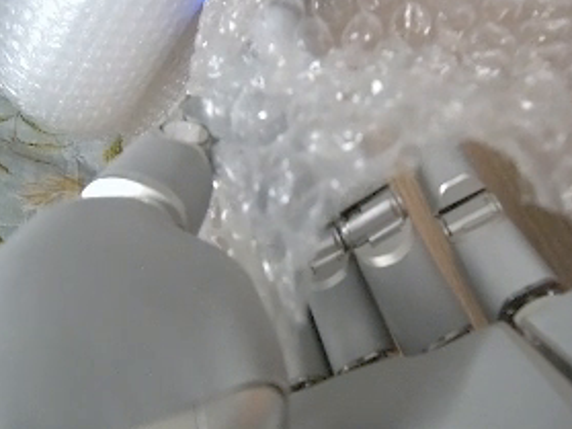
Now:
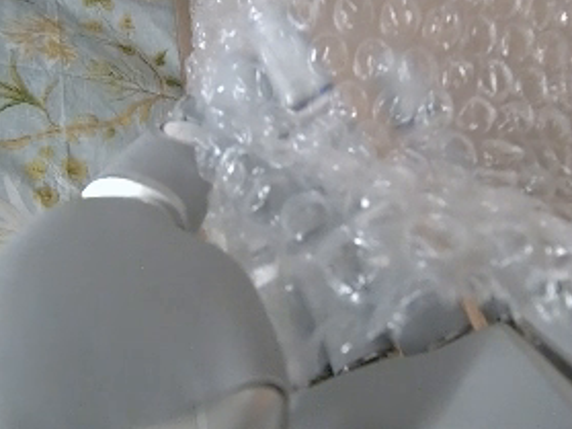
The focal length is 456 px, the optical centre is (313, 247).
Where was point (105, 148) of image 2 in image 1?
hidden
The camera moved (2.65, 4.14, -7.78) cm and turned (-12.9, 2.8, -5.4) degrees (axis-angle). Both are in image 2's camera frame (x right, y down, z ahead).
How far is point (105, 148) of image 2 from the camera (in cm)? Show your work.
Match in image 1: hidden, so can't triangulate
Estimated depth ≈ 62.1 cm
